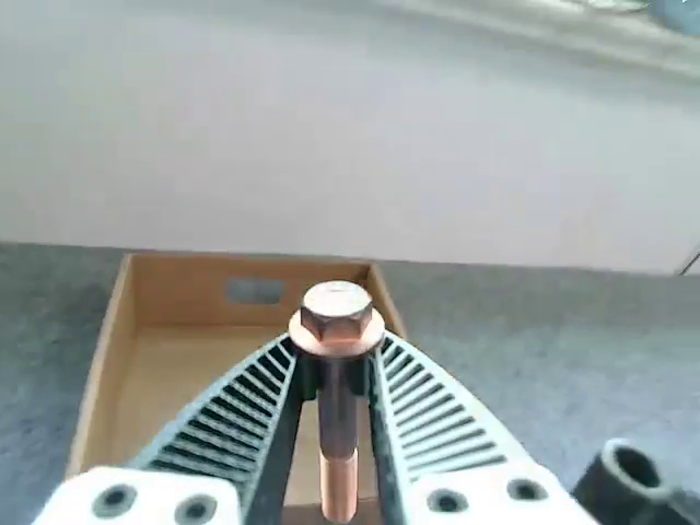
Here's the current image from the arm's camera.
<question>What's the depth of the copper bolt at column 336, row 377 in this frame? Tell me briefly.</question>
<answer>Roughly 11.2 centimeters from the viewpoint.</answer>
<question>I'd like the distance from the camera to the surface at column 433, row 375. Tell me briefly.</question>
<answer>Close to 10.1 centimeters.</answer>
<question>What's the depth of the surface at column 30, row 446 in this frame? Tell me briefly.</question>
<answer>Somewhere near 32.0 centimeters.</answer>
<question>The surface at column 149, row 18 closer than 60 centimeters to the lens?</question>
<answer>yes</answer>
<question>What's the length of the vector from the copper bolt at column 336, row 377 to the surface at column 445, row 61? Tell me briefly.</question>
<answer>roughly 44.6 centimeters</answer>
